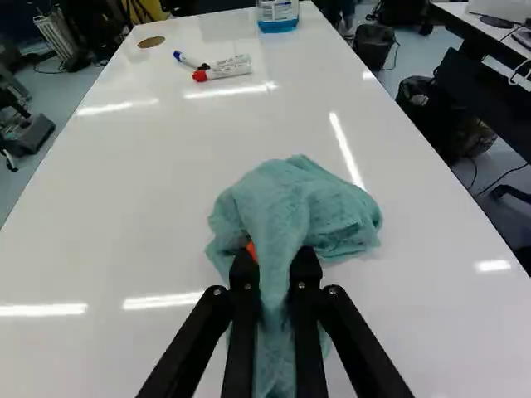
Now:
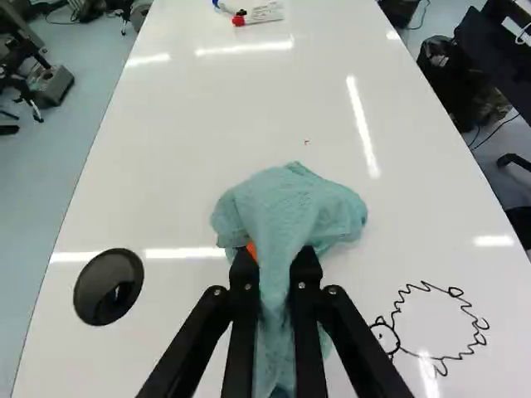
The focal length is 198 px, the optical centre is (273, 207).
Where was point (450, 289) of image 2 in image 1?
out of view
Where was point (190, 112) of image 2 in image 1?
[123, 195]
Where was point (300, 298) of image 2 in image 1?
on the gripper
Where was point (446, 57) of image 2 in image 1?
[427, 97]
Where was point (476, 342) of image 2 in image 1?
out of view
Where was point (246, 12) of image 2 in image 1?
[208, 67]
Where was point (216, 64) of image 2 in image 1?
[169, 127]
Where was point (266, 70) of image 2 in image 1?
[229, 134]
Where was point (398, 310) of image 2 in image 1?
out of view
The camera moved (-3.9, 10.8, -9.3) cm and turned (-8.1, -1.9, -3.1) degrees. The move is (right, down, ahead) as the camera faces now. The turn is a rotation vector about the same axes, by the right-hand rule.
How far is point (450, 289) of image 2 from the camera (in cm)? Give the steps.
In image 1: out of view, so can't triangulate
Depth by eye ≈ 21.2 cm
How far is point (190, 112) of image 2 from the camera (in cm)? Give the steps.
In image 1: (123, 195)
Lens distortion: small
Corrected for the turn = (123, 195) rotated by (8.1, 1.9, 3.1) degrees = (132, 159)
Shift in x = 132 - 190 = -58 px
Pixels from centre = 132 - 273 = -141 px
Depth = (focal length * move right - pixels from centre * move ahead) / shift = (198 * (-3.9) - (-141) * (-9.3)) / (-58) = (-772.2 - 1311.3) / (-58) = -2083.5 / (-58) = 35.9 cm
